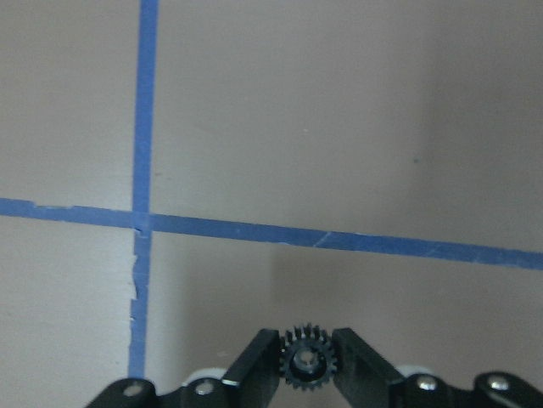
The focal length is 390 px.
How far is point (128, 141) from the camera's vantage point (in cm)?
22.5

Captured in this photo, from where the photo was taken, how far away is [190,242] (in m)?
0.229

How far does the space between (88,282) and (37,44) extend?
13.9 cm

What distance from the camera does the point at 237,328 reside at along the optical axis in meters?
0.233

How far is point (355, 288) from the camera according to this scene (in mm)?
228

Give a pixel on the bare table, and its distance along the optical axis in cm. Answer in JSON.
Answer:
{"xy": [339, 128], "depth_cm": 22.0}

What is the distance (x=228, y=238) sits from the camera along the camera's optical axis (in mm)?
228

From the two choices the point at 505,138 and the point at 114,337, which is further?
the point at 114,337

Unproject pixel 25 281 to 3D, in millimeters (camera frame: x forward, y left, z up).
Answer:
(236, 149, -46)

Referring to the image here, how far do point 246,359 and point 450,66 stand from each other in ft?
0.610

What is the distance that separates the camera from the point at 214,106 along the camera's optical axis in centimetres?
22.1

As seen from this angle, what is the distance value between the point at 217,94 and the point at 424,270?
0.154 metres

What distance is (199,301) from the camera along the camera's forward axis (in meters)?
0.233

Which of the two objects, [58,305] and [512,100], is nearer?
[512,100]

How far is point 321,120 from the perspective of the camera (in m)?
0.220

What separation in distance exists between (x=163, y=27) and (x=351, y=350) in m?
0.192

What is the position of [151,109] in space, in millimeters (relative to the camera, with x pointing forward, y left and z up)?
(223, 69, 54)

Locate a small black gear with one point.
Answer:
(309, 364)
